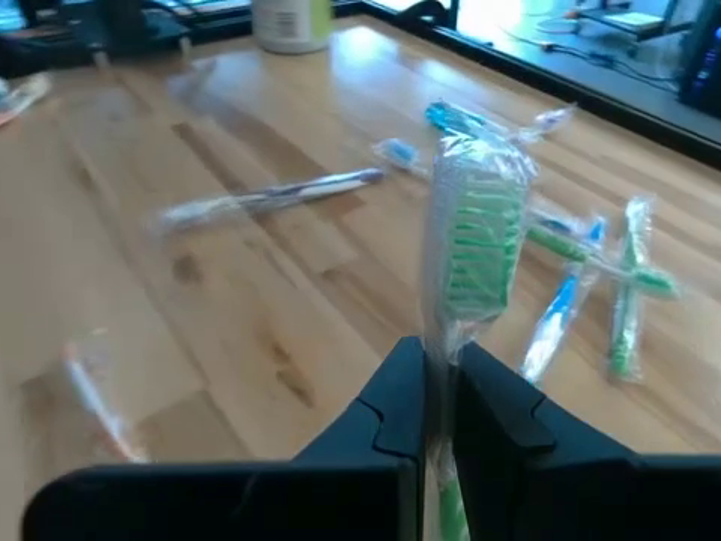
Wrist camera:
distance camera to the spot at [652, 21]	3176 millimetres
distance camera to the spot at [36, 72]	614 millimetres
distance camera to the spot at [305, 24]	649 millimetres
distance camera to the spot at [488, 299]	90 millimetres
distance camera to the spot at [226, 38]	712 millimetres
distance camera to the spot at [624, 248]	351 millimetres
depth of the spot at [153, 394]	280 millimetres
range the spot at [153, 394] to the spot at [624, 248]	333 millimetres
